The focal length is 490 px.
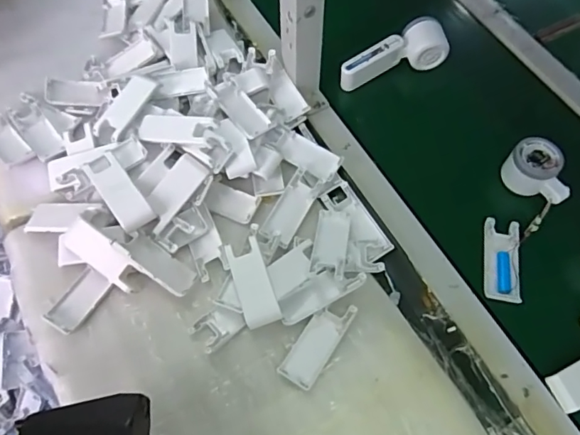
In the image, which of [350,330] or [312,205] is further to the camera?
[312,205]

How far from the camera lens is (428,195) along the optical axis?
854mm

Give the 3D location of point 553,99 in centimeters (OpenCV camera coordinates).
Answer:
(40.9, -18.3, 75.9)

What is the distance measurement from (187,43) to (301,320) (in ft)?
1.377

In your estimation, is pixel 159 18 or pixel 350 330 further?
pixel 159 18

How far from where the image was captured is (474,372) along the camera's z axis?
52.7cm

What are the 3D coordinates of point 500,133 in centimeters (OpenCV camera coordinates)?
(34.5, -13.7, 80.0)

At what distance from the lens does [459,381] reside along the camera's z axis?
1.715 ft

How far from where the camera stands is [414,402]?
50.7 centimetres

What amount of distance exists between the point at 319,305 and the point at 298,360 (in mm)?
62

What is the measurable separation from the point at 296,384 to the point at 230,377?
0.236 feet

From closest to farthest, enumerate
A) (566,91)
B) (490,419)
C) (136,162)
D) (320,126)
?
(490,419)
(136,162)
(320,126)
(566,91)

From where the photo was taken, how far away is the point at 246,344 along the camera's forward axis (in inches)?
21.13

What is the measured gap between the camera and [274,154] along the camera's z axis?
613 millimetres

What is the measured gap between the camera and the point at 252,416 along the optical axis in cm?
50.0

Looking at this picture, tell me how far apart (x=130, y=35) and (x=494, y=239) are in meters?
0.584

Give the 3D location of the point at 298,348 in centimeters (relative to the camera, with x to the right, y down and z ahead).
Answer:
(1.0, 14.1, 52.5)

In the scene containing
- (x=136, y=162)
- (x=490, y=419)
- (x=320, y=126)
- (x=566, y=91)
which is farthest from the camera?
(x=566, y=91)

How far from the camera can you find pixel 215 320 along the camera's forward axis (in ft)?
1.784

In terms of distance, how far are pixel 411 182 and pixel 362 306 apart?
0.377 m

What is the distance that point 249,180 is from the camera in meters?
0.615

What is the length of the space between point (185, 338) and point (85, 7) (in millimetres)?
550

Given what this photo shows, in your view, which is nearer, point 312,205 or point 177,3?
point 312,205
